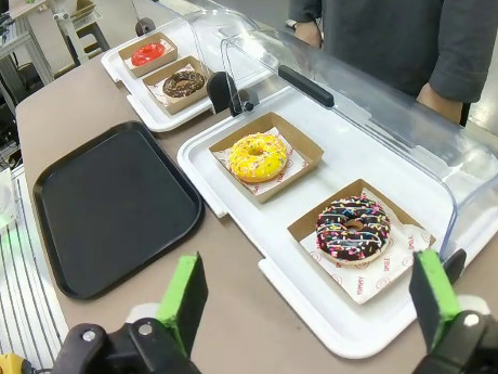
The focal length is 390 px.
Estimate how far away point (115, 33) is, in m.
3.248
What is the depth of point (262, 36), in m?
0.566
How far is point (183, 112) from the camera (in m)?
0.744
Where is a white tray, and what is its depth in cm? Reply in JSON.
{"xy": [353, 330], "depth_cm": 40.1}
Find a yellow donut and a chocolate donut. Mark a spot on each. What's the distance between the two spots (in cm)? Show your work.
Yellow donut: pixel (260, 154), depth: about 60.2 cm
Chocolate donut: pixel (353, 229), depth: about 46.7 cm
Difference across the image: about 15.2 cm
Depth difference = 60.2 - 46.7 = 13.5 cm
Distance = sqrt(difference across the image^2 + depth difference^2) = sqrt(15.2^2 + 13.5^2) = 20.3 cm
